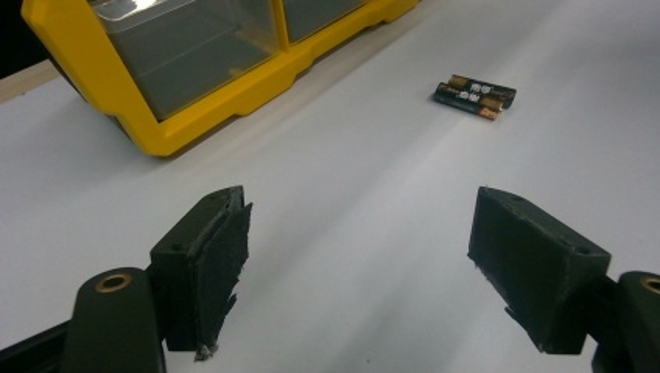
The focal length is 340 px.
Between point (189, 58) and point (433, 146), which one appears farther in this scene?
point (433, 146)

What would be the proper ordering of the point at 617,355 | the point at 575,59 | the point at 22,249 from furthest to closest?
the point at 575,59 → the point at 22,249 → the point at 617,355

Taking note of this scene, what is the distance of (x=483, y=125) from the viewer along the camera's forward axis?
9.88 inches

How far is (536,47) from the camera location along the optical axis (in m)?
0.31

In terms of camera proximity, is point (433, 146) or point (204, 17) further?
point (433, 146)

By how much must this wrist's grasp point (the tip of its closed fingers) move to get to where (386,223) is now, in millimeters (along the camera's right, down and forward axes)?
(25, 14, 90)

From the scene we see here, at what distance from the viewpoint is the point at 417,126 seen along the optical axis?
25.3cm

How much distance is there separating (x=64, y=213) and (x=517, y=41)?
398 mm

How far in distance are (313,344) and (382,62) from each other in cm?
24.2

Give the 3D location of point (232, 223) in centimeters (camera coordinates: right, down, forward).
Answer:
(-2.4, 0.9, 8.3)

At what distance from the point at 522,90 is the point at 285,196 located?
21.0 centimetres

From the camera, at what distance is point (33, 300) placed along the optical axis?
7.31 inches

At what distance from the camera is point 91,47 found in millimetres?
169

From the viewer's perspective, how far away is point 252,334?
169mm

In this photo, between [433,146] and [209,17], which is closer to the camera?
[209,17]

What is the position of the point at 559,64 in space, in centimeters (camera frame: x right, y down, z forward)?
(20.0, -10.7, 29.2)

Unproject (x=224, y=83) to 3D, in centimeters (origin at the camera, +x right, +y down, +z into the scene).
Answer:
(-7.9, -7.8, 25.2)

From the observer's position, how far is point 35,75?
0.32 metres

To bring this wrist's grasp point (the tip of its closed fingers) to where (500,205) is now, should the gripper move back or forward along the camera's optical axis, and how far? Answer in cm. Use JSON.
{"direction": "back", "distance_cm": 2.7}

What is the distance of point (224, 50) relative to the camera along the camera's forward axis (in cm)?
23.7

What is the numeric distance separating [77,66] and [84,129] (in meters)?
0.13

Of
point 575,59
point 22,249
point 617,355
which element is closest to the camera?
point 617,355

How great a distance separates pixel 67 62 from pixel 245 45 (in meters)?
0.12

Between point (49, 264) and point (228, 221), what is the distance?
0.19 metres

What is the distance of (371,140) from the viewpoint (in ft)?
0.81

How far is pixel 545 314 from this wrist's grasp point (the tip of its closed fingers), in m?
0.06

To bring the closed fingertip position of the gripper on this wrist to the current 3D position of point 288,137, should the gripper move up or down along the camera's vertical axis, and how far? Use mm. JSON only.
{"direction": "up", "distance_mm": 44}
